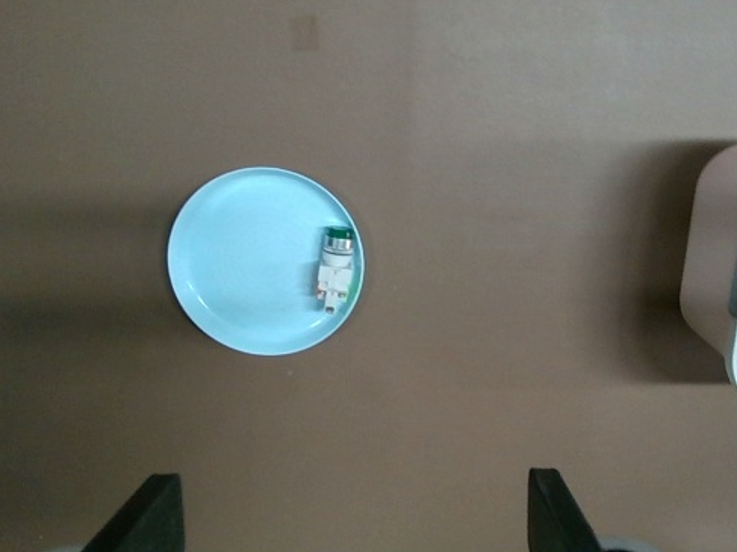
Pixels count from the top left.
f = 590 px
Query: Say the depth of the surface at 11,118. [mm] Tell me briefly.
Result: Maybe 543 mm.
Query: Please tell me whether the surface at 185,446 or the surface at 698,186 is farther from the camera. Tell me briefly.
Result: The farther one is the surface at 185,446.
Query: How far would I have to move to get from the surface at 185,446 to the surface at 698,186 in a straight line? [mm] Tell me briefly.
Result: roughly 585 mm
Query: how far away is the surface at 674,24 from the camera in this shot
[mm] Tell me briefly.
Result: Looks like 522 mm.
